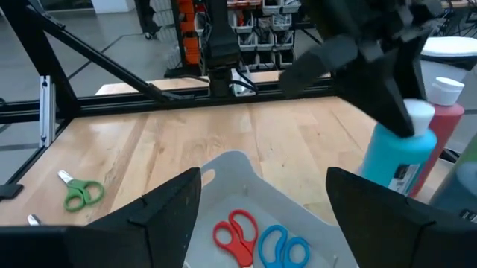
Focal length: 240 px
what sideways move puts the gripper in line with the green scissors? 26.5 cm left.
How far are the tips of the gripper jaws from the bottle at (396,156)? 14.9 cm.
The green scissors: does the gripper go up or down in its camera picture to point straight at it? Down.
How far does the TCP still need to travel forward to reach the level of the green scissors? 22.3 cm.
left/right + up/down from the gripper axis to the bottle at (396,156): 11.9 cm right, then 3.0 cm down.
